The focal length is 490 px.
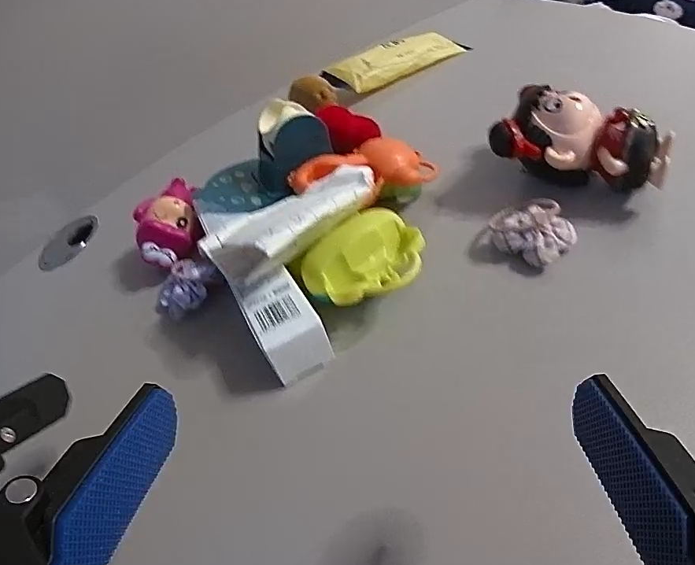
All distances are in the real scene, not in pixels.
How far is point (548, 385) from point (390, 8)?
474mm

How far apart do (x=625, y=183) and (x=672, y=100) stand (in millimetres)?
148

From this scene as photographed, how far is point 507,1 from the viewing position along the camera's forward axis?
51.8 centimetres

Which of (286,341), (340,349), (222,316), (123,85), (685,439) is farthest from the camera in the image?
(123,85)

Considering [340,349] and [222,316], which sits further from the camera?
[222,316]

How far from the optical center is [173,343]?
249 mm

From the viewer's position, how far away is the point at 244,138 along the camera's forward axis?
0.398 meters

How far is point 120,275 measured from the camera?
0.307 m

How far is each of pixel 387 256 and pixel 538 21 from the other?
1.314 feet

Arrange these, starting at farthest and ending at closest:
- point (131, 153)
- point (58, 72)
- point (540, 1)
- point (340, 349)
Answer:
point (540, 1) > point (131, 153) > point (58, 72) > point (340, 349)

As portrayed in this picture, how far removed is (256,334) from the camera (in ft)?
0.656

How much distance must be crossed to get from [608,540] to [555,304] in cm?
10.7

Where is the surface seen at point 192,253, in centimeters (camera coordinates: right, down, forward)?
(-9.5, -1.7, 28.5)

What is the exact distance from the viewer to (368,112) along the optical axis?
371 millimetres

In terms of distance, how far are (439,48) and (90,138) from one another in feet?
1.080

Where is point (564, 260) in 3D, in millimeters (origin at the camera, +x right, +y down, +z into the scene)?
(105, -10, 218)

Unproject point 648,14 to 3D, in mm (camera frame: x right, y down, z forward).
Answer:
(422, -372, 507)

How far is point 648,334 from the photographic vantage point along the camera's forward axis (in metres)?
0.178

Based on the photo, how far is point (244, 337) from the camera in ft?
0.788

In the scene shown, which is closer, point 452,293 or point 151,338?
point 452,293

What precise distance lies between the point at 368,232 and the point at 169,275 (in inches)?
5.17

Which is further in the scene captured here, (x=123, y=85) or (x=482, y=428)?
(x=123, y=85)

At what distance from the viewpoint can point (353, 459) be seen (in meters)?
0.180
